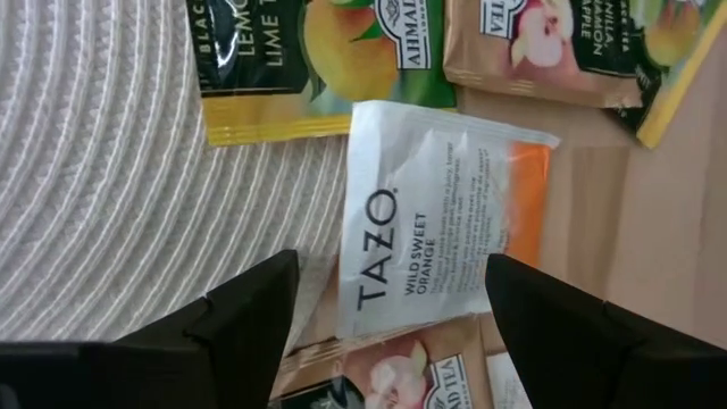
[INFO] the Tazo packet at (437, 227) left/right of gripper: Right
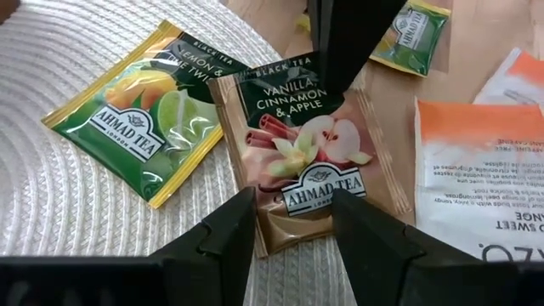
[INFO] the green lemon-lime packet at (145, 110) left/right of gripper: Left
